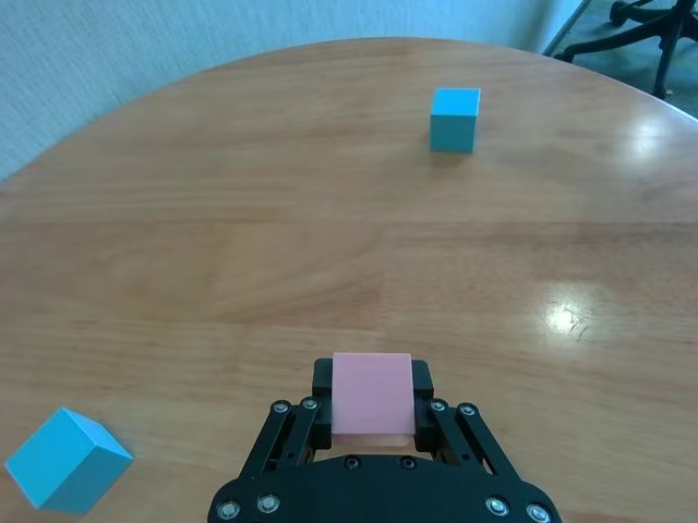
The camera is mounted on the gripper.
Q: I need to know which is nearer the camera, the point at (63, 210) or the pink block at pixel (371, 396).
Options: the pink block at pixel (371, 396) | the point at (63, 210)
A: the pink block at pixel (371, 396)
Q: The point at (145, 466) or the point at (340, 121): which one is nearer the camera?
Options: the point at (145, 466) | the point at (340, 121)
A: the point at (145, 466)
Q: What's the 3D distance the pink block at pixel (371, 396) to the point at (585, 40)?
Options: 750 millimeters | 465 millimeters | 1957 millimeters | 1212 millimeters
A: 1957 millimeters
Q: What's the camera's distance to the point at (654, 405)?
Options: 186 millimeters | 74 millimeters | 117 millimeters | 46 millimeters
A: 186 millimeters
Q: The point at (585, 40) is less than 4000 millimeters from camera, true?
Options: Yes | No
A: Yes
